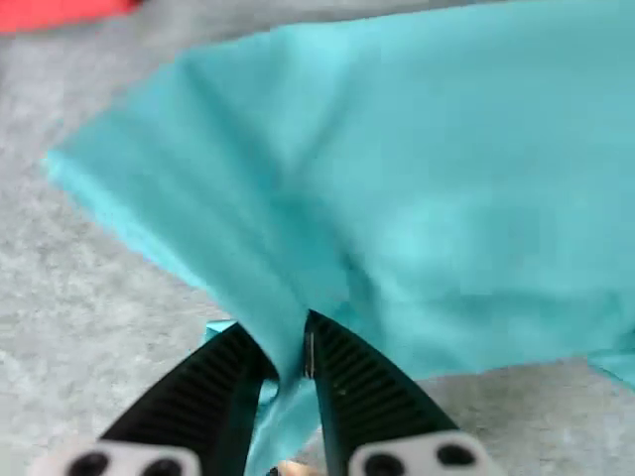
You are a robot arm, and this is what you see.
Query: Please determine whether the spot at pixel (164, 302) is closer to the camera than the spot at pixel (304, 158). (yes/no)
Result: No.
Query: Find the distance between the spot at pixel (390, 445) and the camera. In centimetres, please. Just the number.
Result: 7.4
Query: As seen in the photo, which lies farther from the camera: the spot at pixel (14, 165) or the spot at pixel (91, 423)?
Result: spot at pixel (91, 423)
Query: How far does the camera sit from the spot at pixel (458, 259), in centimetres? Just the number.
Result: 16.6
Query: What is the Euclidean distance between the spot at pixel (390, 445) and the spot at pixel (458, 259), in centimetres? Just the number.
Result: 10.4
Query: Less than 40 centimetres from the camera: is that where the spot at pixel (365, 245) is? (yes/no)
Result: Yes.
